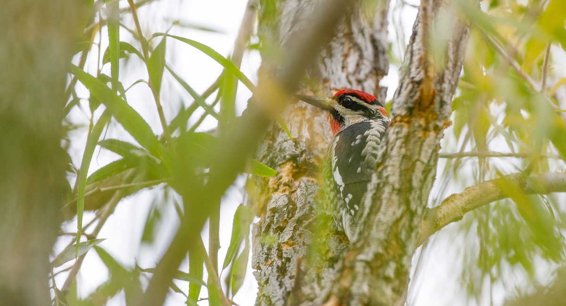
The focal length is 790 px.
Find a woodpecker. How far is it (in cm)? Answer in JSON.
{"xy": [350, 152], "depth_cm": 55.1}
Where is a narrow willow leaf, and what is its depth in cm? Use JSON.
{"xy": [85, 170], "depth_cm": 41.6}
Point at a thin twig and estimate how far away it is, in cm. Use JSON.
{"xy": [491, 154], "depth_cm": 43.1}
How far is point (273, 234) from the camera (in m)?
0.503
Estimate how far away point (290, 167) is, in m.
0.534
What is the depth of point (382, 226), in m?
0.358
